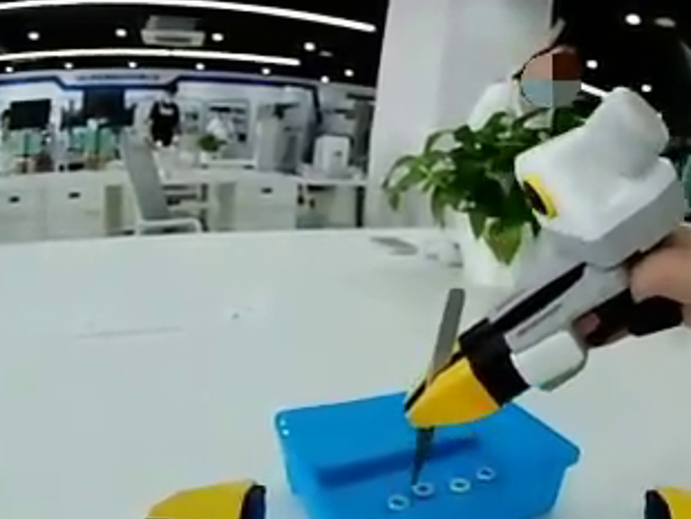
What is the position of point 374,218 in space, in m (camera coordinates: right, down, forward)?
(0.215, -0.307, 3.516)

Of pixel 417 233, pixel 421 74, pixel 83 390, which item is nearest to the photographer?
pixel 83 390

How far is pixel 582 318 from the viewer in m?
0.20

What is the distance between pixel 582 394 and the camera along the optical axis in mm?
426

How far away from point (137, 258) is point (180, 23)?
4644 mm

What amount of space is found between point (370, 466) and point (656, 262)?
238 millimetres

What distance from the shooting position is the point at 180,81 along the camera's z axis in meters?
4.67

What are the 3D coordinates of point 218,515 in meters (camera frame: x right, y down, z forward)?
(-0.031, 0.056, 0.092)

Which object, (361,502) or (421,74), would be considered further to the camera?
(421,74)

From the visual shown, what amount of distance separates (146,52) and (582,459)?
5419 mm

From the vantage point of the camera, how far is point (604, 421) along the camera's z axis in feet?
1.22

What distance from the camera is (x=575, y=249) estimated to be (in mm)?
220

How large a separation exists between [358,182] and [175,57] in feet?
9.83

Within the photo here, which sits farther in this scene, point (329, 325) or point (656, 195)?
point (329, 325)

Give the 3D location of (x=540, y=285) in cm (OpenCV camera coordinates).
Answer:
(10.8, 1.5, 24.8)

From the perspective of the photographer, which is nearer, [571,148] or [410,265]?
[571,148]

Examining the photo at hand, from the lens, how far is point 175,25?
4473mm

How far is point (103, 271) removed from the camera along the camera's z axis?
764mm

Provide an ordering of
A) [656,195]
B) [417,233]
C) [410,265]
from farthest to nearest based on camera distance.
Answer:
[417,233] → [410,265] → [656,195]

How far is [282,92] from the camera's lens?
4.86m

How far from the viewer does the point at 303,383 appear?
45.1cm

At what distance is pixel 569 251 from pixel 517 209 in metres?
0.47

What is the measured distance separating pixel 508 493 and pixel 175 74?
528.9 cm
